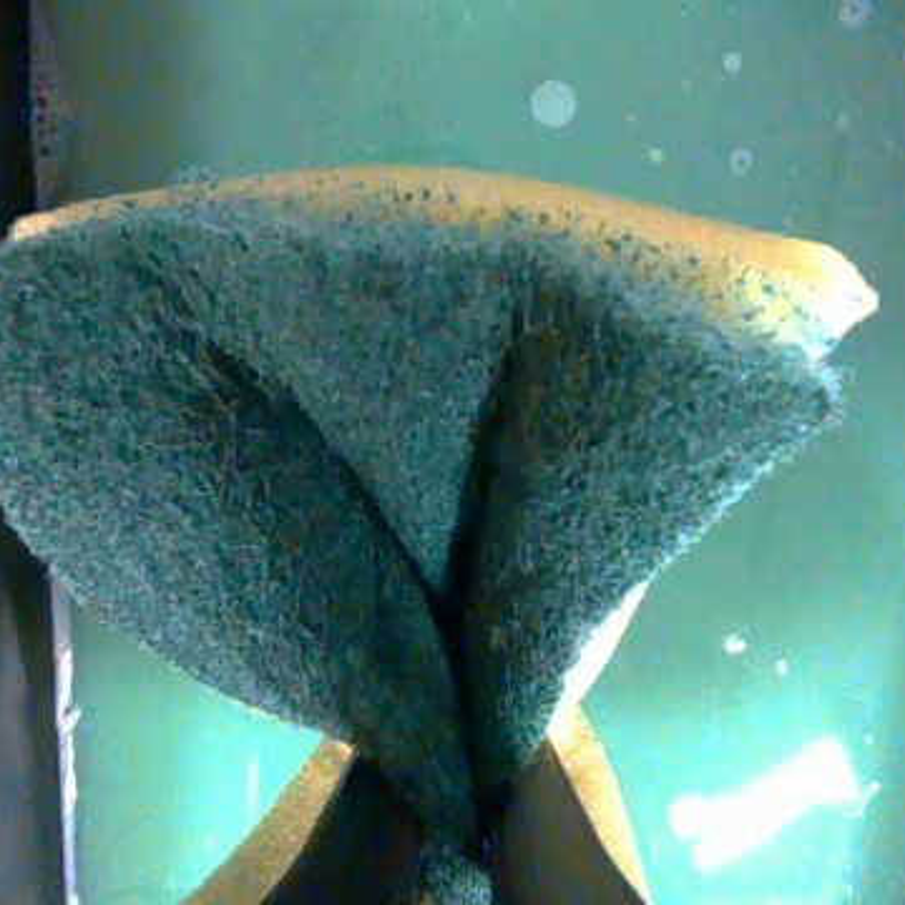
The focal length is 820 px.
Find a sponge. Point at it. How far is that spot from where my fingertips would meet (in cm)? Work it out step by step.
Where the fingertips would meet: at (453, 742), depth ≈ 9.5 cm
Sponge: at (378, 400), depth ≈ 6.7 cm
Ahead = object depth − fingertip depth = 6.7 − 9.5 = -2.8 cm
Right of the fingertips ≈ -0.6 cm
Down from the fingertips ≈ -3.8 cm
Straight-line distance = √(ahead² + right² + down²) = √((-2.8)² + (-0.6)² + (-3.8)²) = 4.8 cm
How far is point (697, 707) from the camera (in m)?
0.15
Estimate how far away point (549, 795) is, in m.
0.07
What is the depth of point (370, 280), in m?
0.06
